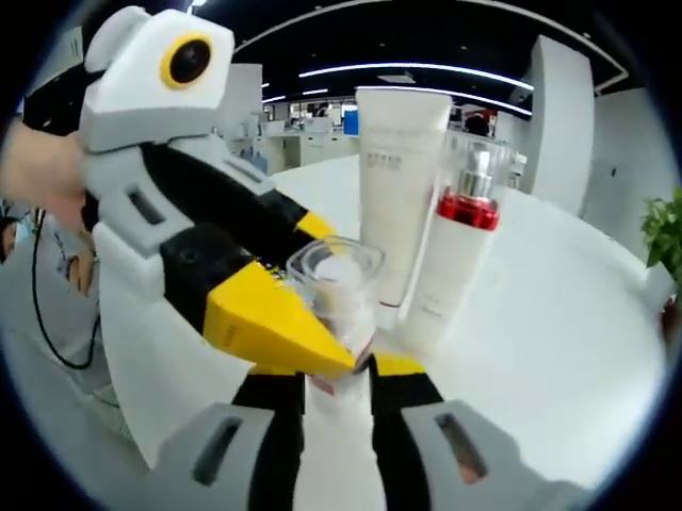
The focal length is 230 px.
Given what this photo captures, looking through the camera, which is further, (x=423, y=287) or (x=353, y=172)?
(x=353, y=172)

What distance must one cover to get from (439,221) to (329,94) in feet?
19.392

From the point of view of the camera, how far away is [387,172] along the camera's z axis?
12.6cm

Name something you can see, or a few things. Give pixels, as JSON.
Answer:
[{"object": "jar", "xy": [335, 283]}]

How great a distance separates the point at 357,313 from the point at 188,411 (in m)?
0.162

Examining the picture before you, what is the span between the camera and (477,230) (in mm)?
100

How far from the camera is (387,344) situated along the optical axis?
0.578 ft

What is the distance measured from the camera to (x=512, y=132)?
3.510m

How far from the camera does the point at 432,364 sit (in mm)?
157

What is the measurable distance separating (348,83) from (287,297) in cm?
592.0

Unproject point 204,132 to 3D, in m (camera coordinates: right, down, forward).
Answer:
(-0.078, -0.071, 0.098)

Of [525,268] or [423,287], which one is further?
[525,268]

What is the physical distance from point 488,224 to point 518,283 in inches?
8.80

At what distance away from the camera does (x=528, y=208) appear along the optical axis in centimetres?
52.6

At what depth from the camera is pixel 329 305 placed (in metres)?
0.073

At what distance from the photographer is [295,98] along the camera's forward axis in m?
4.598

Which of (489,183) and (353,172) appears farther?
(353,172)

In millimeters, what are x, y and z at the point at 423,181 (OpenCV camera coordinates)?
(50, -43, 120)
